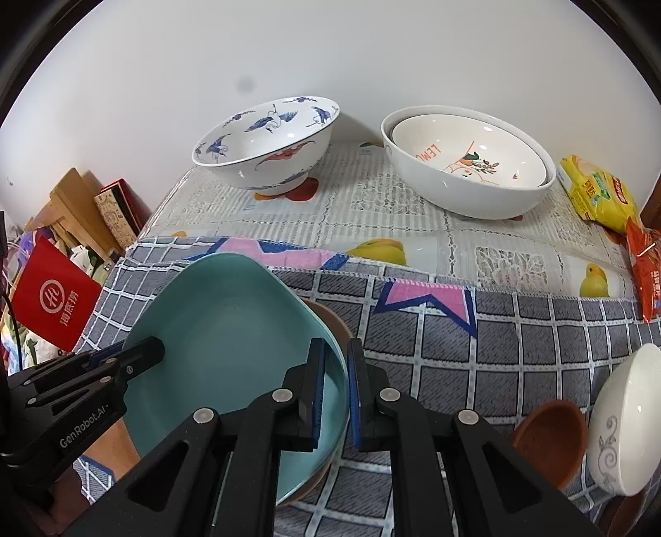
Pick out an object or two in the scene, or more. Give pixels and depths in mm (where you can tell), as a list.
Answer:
- small brown bowl [545,438]
- brown plate [331,326]
- big plain white bowl [467,182]: 165 mm

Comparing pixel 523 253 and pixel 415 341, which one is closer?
pixel 415 341

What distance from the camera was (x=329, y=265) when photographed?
206mm

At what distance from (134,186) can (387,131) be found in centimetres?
62.9

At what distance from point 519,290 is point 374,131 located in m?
0.29

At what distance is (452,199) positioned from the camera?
0.20 m

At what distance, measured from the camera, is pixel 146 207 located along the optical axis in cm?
53.1

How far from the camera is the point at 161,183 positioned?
1.509 ft

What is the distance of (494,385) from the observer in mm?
144

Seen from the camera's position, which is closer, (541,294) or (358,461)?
(358,461)

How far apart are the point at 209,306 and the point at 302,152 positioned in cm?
16.5

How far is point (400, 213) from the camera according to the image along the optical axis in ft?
0.80

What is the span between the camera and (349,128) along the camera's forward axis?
12.82 inches

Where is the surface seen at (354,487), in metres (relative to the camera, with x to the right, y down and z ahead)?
(0.012, 0.129, 0.121)

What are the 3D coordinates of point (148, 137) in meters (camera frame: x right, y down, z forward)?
(-0.389, -0.300, 0.359)

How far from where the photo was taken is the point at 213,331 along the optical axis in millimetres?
143

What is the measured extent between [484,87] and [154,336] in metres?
0.45

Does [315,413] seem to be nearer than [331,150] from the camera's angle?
Yes
